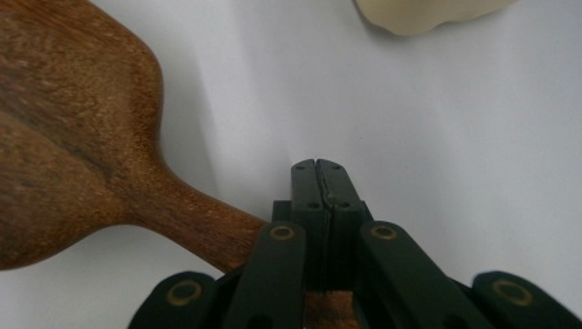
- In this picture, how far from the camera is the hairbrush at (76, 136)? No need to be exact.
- Roughly 8 centimetres
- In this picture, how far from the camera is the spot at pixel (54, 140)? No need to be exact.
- Roughly 8 centimetres
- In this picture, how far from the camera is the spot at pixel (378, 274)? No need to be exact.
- Roughly 6 centimetres
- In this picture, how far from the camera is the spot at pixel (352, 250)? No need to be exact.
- Roughly 8 centimetres
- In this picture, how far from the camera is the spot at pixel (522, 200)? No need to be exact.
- Roughly 13 centimetres
